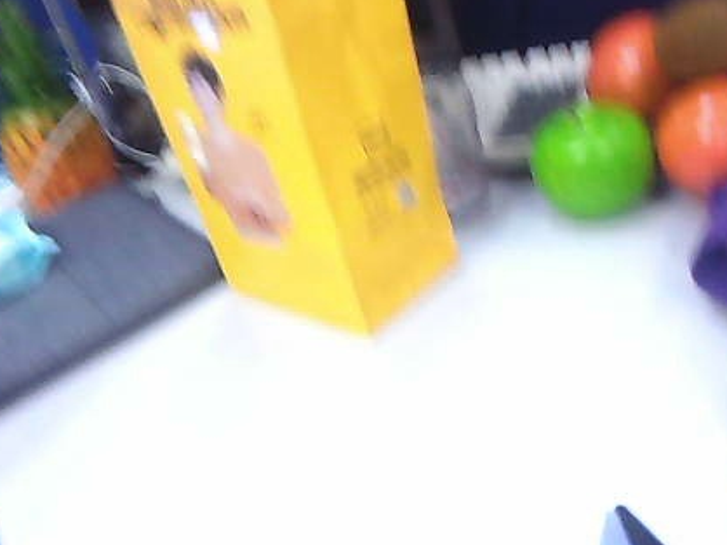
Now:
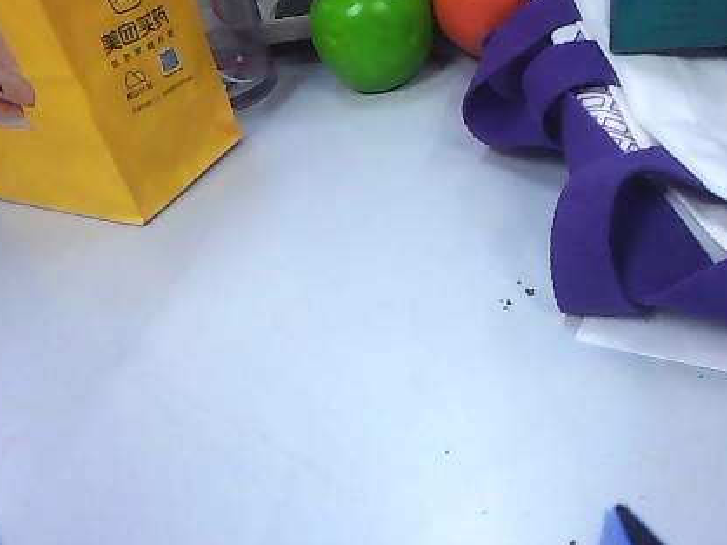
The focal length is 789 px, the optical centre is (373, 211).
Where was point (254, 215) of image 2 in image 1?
[475, 343]
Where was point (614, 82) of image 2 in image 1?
out of view
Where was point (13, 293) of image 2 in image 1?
[259, 394]
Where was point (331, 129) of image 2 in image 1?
[546, 258]
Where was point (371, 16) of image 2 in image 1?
[592, 154]
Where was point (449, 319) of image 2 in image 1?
[679, 490]
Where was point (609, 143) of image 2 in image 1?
out of view
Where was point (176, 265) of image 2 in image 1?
[404, 387]
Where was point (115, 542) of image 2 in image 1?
out of view
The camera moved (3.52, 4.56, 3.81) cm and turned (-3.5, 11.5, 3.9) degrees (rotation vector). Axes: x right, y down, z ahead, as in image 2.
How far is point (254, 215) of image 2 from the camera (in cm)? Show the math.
Match in image 1: (475, 343)
Lens distortion: small
With the camera's turn undone = (475, 343) rotated by (3.5, -11.5, -3.9) degrees = (323, 291)
Parallax in y = 291 - 215 = 76 px
Pixels from centre = 291 - 211 = 80 px
Depth = (focal length × move down - pixels from centre × move ahead) / parallax = (789 × 4.56 - 80 × 3.81) / 76 = (3597.84 - 304.8) / 76 = 3293.04 / 76 = 43.3 cm
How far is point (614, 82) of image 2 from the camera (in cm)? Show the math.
Match in image 1: out of view, so can't triangulate
Depth ≈ 33.8 cm
